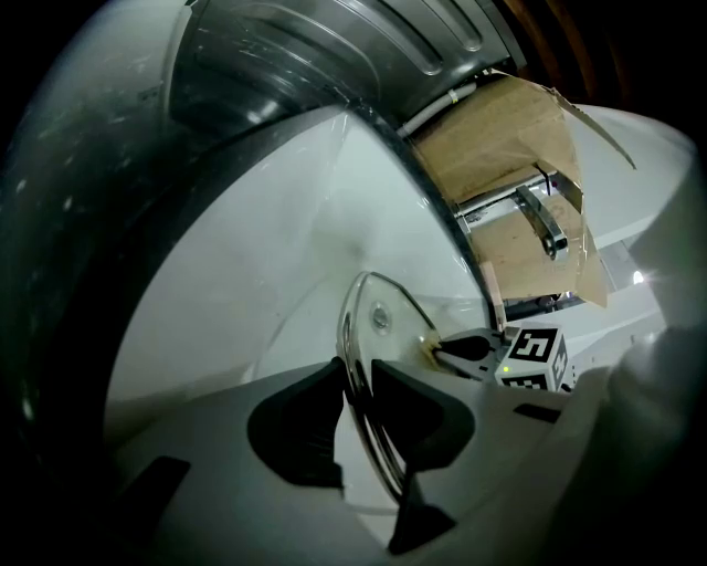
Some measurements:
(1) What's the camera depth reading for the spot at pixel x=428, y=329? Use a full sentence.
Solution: The camera sees the spot at pixel x=428, y=329 at a depth of 34.0 cm.
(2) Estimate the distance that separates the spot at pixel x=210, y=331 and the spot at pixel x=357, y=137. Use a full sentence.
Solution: The estimated distance from the spot at pixel x=357, y=137 to the spot at pixel x=210, y=331 is 22.8 cm.
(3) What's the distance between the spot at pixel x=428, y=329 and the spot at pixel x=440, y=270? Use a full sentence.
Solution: As the crow flies, the spot at pixel x=428, y=329 to the spot at pixel x=440, y=270 is 14.5 cm.
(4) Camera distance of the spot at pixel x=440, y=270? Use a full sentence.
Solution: The spot at pixel x=440, y=270 lies at roughly 27.0 cm from the camera.
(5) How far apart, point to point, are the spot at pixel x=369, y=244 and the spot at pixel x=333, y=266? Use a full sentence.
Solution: The distance from the spot at pixel x=369, y=244 to the spot at pixel x=333, y=266 is 6.6 cm.
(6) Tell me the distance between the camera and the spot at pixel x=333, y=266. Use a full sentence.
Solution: In camera coordinates, the spot at pixel x=333, y=266 has a depth of 22.1 cm.
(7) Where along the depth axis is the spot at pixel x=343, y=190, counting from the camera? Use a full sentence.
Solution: The distance between the lens and the spot at pixel x=343, y=190 is 18.1 cm.
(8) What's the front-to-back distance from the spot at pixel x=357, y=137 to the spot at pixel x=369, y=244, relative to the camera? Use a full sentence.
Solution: The depth of the spot at pixel x=369, y=244 exceeds that of the spot at pixel x=357, y=137 by 10.8 cm.
